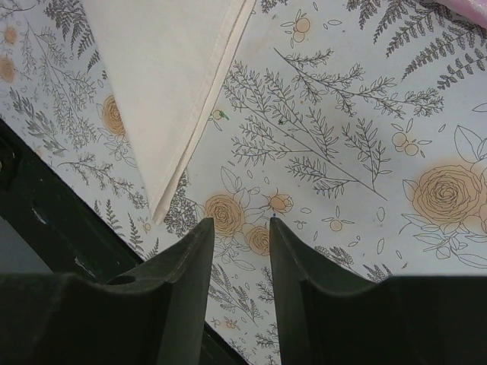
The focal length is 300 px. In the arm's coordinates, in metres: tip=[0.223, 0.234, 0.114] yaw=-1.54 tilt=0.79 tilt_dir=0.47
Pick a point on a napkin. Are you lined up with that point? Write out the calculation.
Napkin: at (166, 49)
Spot straight below the gripper: (292, 189)
Gap right in the image ≈ -0.112 m
Gap up in the image ≈ 0.116 m
Image right, in the arm's axes = (cos(yaw), sin(yaw)) = (cos(-1.54), sin(-1.54)) = (0.031, -1.000)
Image up, in the arm's axes = (-sin(yaw), cos(yaw)) = (1.000, 0.031)
Move = gap right × image right + gap up × image up = -0.112 × (0.031, -1.000) + 0.116 × (1.000, 0.031) = (0.113, 0.116) m
Target = tip + move = (0.223, 0.234) + (0.113, 0.116) = (0.336, 0.350) m
Distance to move = √(0.113² + 0.116²) = 0.162 m
Lined up (within 0.02 m)? 0.162 ≥ 0.02, so no
